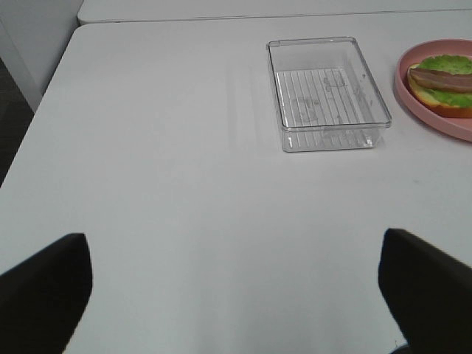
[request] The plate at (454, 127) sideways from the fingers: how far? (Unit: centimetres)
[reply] 27.9 to the right
